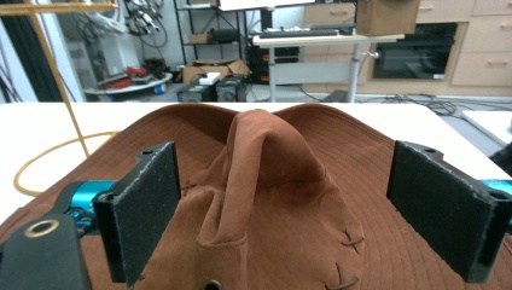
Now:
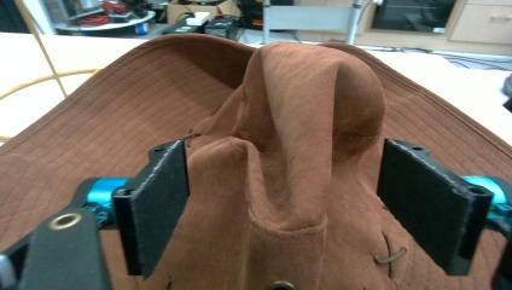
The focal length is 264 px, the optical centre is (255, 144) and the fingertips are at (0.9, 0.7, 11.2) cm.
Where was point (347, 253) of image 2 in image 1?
[299, 279]
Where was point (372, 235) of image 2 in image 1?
[325, 265]
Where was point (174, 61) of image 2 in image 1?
[176, 124]
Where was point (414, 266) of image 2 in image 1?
out of view
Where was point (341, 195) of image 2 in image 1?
[298, 231]
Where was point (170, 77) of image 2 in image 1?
[173, 138]
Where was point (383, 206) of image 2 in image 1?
[341, 241]
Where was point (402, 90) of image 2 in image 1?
[371, 140]
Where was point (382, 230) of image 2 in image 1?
[336, 261]
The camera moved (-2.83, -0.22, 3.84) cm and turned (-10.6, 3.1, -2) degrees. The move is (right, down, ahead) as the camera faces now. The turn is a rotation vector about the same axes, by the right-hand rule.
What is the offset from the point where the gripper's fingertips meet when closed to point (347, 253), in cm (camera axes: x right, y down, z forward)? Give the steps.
In image 1: (299, 279)
Lens distortion: small
Without the rotation = (299, 279) rotated by (10.6, -3.1, 2) degrees = (278, 223)
Disparity in x = 278 - 347 = -69 px
Pixels from centre = 278 - 255 = 23 px
Depth = (focal length * move right - pixels from centre * move ahead) / disparity = (264 * (-2.83) - 23 * 3.84) / (-69) = (-747.12 - 88.32) / (-69) = -835.44 / (-69) = 12.1 cm
Right of the camera = (x - centre x) * depth / focal length = (347 - 255) * 12.1 / 264 = 4.2 cm
Down from the camera = (y - centre y) * depth / focal length = (253 - 144) * 12.1 / 264 = 5.0 cm
From the fingertips = (right, down, depth) - fingertips = (4.2, 5.0, 12.1) - (0.9, 0.7, 11.2) = (3.3, 4.3, 0.9) cm
Between the fingers? no
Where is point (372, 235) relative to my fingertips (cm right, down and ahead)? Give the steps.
In image 1: (325, 265)
Lens distortion: small
Without the rotation = (325, 265) rotated by (10.6, -3.1, 2) degrees = (303, 211)
Disparity in x = 303 - 372 = -69 px
Pixels from centre = 303 - 255 = 48 px
Depth = (focal length * move right - pixels from centre * move ahead) / disparity = (264 * (-2.83) - 48 * 3.84) / (-69) = (-747.12 - 184.32) / (-69) = -931.44 / (-69) = 13.5 cm
Right of the camera = (x - centre x) * depth / focal length = (372 - 255) * 13.5 / 264 = 6.0 cm
Down from the camera = (y - centre y) * depth / focal length = (235 - 144) * 13.5 / 264 = 4.7 cm
From the fingertips = (right, down, depth) - fingertips = (6.0, 4.7, 13.5) - (0.9, 0.7, 11.2) = (5.1, 4.0, 2.3) cm
Between the fingers? no
